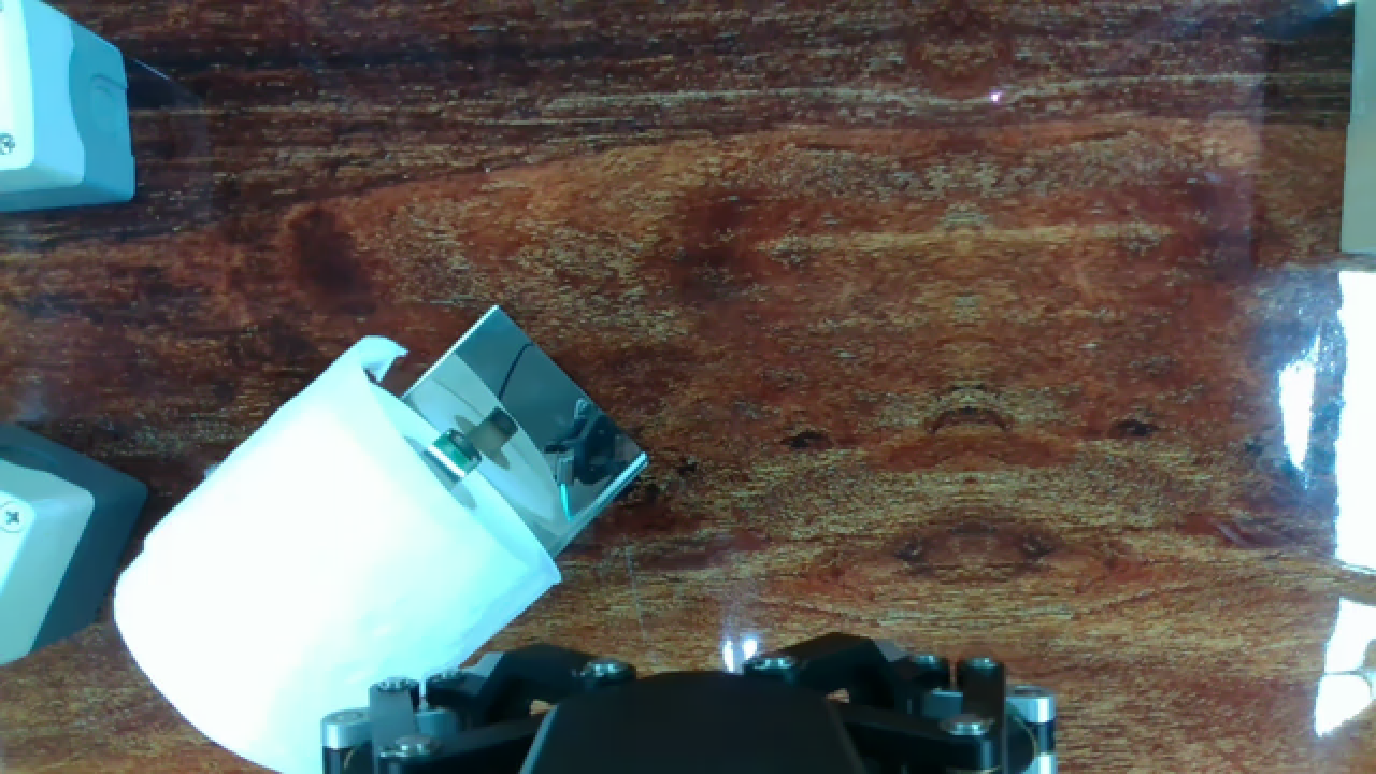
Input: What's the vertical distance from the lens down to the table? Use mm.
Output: It's 443 mm up.
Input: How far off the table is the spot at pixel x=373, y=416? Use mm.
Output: It's 112 mm up.
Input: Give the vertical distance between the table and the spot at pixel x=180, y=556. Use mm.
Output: Its height is 109 mm.
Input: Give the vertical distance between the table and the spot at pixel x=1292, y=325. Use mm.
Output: Its height is 0 mm.
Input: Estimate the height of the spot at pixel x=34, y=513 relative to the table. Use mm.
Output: It's 78 mm up.
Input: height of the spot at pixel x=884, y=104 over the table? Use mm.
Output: Its height is 0 mm.
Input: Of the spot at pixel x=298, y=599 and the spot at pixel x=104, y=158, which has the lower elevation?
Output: The spot at pixel x=104, y=158 is lower.
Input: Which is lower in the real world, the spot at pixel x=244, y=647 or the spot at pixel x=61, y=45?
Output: It's the spot at pixel x=61, y=45.
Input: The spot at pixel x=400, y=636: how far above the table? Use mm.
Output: Its height is 111 mm.
